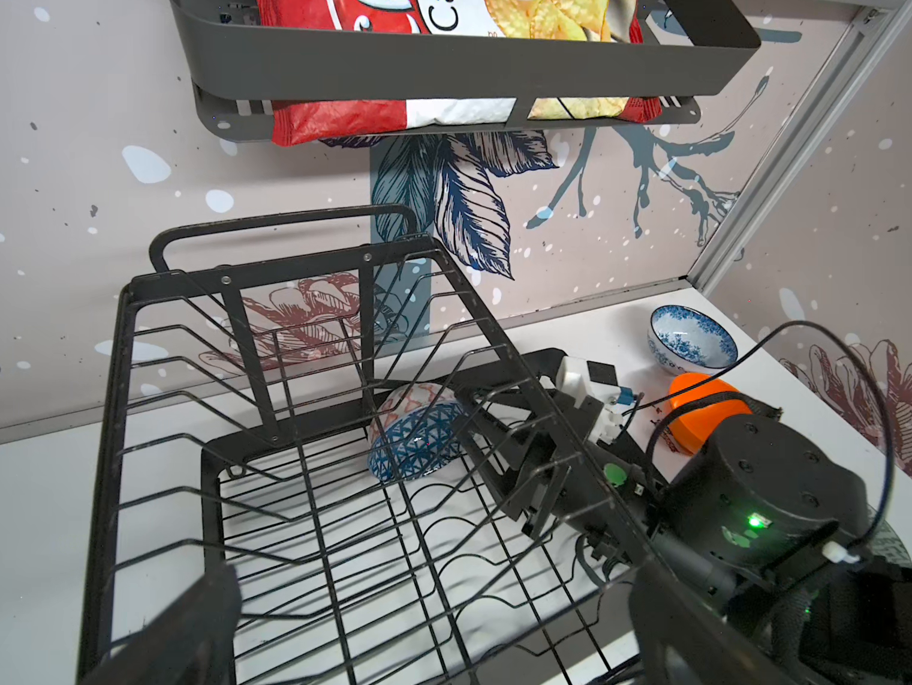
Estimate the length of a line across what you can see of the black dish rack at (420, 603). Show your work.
Physical span: about 22.9 cm
Opposite edges: (99, 459), (591, 459)
Apparent span = 591 - 99 = 492 px
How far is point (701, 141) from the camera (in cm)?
58.4
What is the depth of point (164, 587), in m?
0.355
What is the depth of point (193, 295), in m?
0.259
